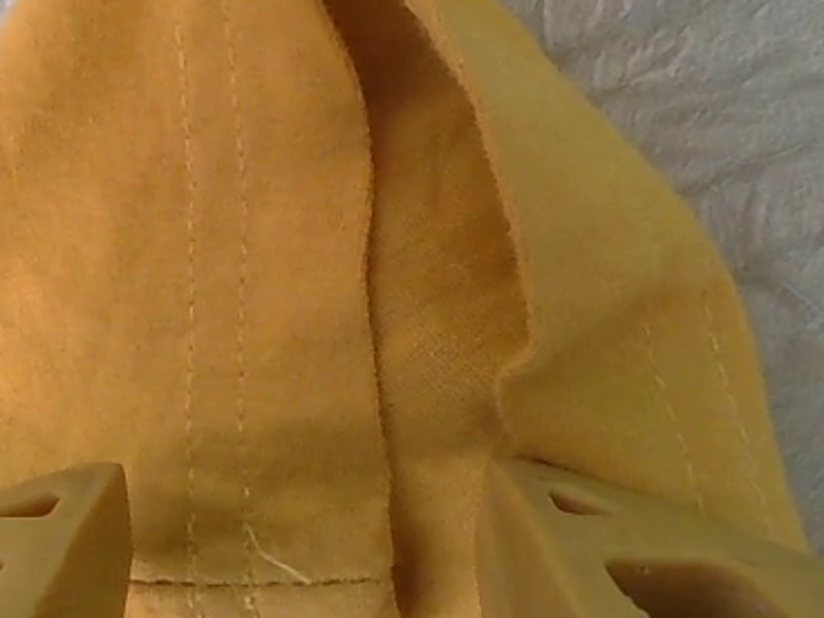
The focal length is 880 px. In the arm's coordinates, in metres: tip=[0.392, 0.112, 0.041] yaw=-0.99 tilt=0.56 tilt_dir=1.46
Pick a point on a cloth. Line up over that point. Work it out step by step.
Cloth: pixel (267, 229)
Going straight down, the gripper lands at: (309, 499)
Error right in the image ~ -0.007 m
Error up in the image ~ 0.028 m
Image right, in the arm's axes = (cos(yaw), sin(yaw)) = (cos(-0.99), sin(-0.99)) = (0.549, -0.836)
Image up, in the arm's axes = (-sin(yaw), cos(yaw)) = (0.836, 0.549)
Move = error right * image right + error up * image up = -0.007 * (0.549, -0.836) + 0.028 * (0.836, 0.549) = (0.020, 0.021) m
Goal = tip + move = (0.392, 0.112) + (0.020, 0.021) = (0.412, 0.133) m
Length of the move = sqrt(0.020**2 + 0.021**2) = 0.029 m
Lined up before the move (within 0.02 m)? 0.029 >= 0.02, so no
